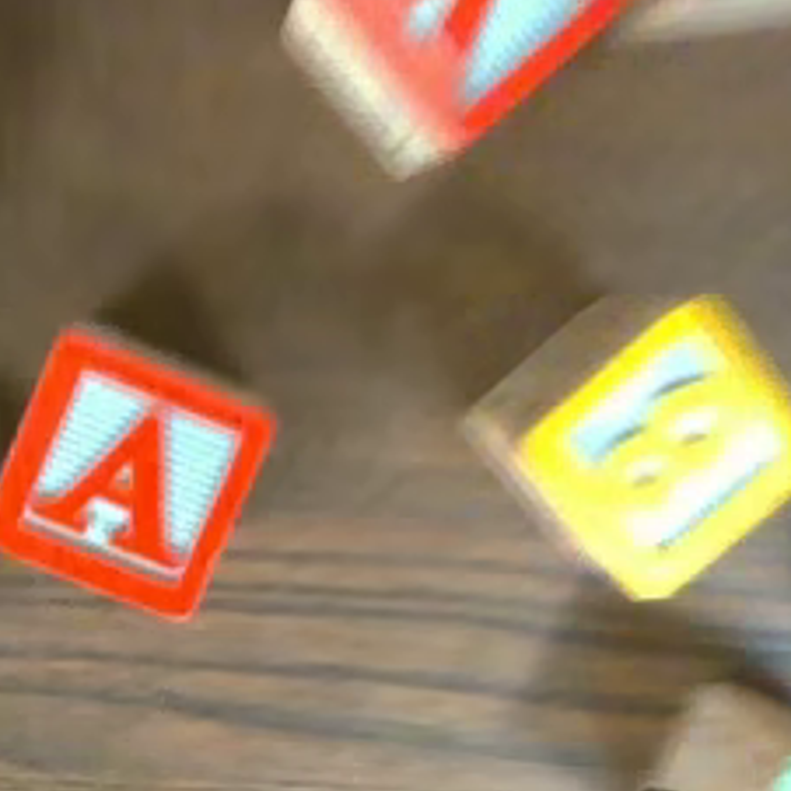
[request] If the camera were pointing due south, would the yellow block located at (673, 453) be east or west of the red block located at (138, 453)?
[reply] west
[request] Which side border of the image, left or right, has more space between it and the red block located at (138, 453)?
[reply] right
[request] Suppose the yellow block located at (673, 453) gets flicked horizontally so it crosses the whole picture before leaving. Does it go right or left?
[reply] left
